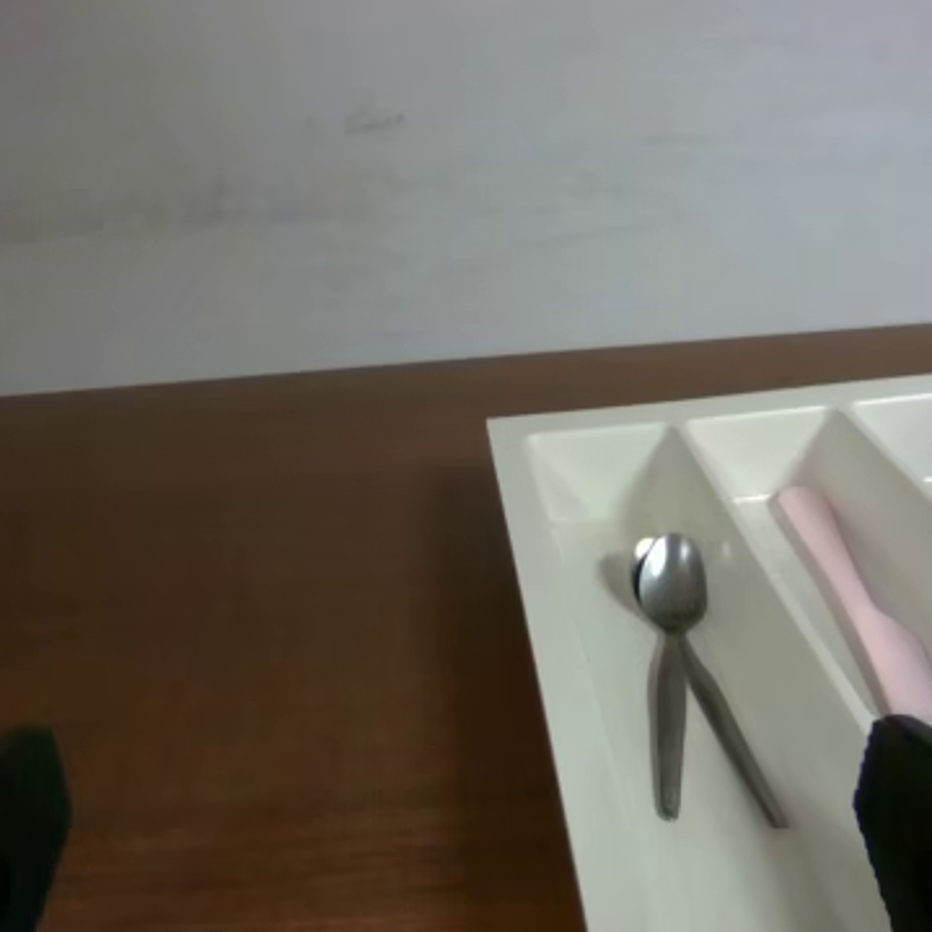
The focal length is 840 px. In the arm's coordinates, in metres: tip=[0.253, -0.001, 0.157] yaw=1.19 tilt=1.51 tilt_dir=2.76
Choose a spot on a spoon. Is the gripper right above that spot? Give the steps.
Spoon: at (669, 578)
Going straight down, the gripper lands: below the picture
Gap right in the picture ~ 0.077 m
Gap up in the picture ~ 0.222 m
Picture right, in the arm's axes = (cos(yaw), sin(yaw)) = (cos(1.19), sin(1.19)) = (0.372, 0.928)
Picture up, in the arm's axes = (-sin(yaw), cos(yaw)) = (-0.928, 0.372)
Move = gap right * picture right + gap up * picture up = 0.077 * (0.372, 0.928) + 0.222 * (-0.928, 0.372) = (-0.177, 0.154) m
Goal = tip + move = (0.253, -0.001) + (-0.177, 0.154) = (0.076, 0.153) m
Length of the move = sqrt((-0.177)**2 + 0.154**2) = 0.235 m
Lined up (within 0.02 m)? 0.235 >= 0.02, so no
